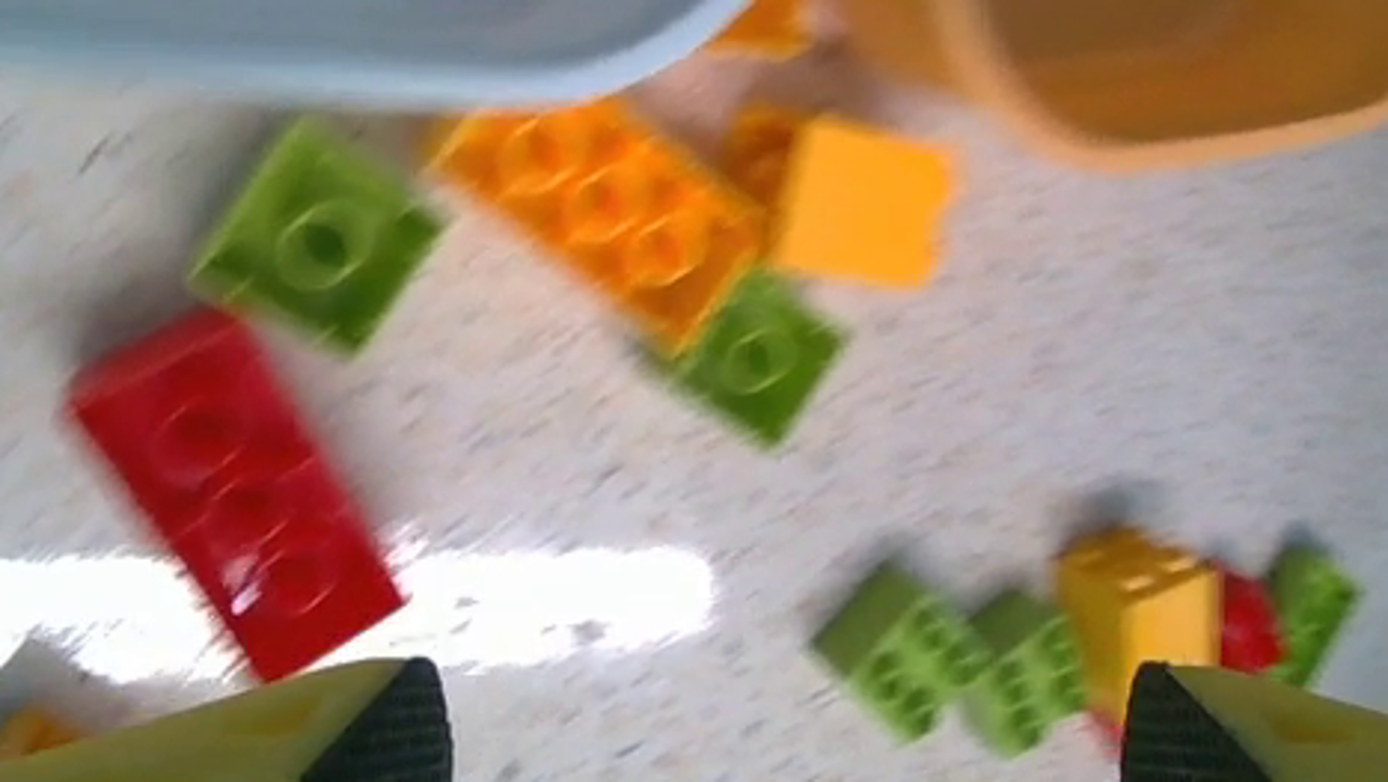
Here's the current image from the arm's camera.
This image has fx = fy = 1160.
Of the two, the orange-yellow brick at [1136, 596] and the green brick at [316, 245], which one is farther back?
The orange-yellow brick lies farther out.
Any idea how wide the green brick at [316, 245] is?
Roughly 3.1 centimeters.
